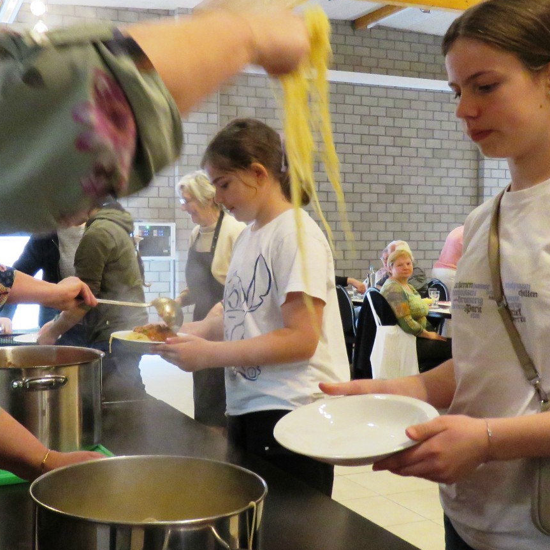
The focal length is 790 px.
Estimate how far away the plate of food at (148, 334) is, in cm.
228.5
